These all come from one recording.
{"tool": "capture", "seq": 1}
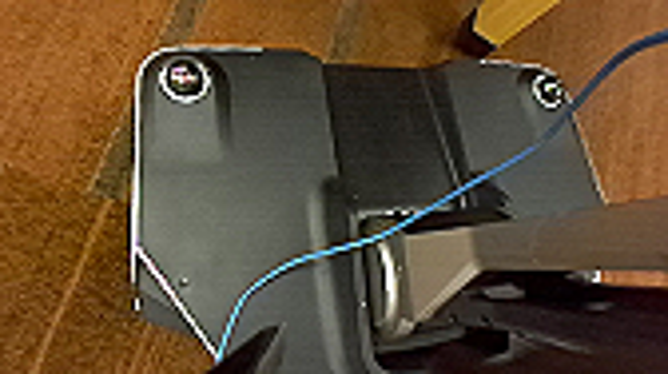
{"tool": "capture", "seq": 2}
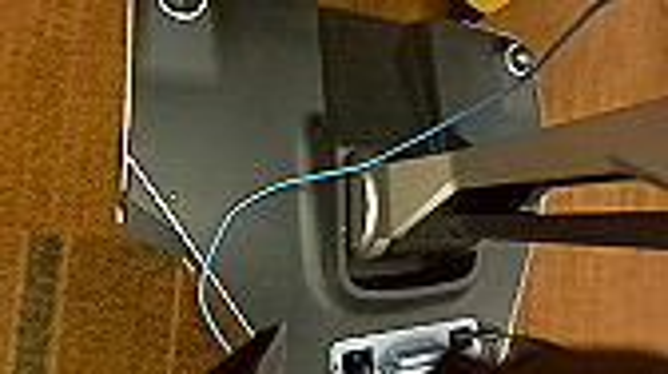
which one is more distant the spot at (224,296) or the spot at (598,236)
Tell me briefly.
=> I'd go with the spot at (224,296).
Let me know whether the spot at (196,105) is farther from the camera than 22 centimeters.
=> Yes.
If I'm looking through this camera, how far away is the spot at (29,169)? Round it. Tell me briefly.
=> The camera is 58 centimeters from the spot at (29,169).
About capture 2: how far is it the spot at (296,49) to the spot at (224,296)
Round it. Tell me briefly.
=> roughly 31 centimeters
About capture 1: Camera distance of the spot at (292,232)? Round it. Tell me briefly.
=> Looks like 39 centimeters.
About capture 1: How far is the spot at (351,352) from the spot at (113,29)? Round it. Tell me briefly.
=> Roughly 72 centimeters.
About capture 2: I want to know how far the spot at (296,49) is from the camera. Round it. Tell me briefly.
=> 46 centimeters, roughly.
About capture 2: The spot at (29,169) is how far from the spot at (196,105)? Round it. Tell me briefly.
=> Close to 39 centimeters.
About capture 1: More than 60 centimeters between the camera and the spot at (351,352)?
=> No.
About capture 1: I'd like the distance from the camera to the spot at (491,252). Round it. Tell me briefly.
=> Around 27 centimeters.
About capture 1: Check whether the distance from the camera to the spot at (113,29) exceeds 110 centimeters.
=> No.
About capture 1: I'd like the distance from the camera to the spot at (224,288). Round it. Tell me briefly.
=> It's roughly 36 centimeters from the lens.
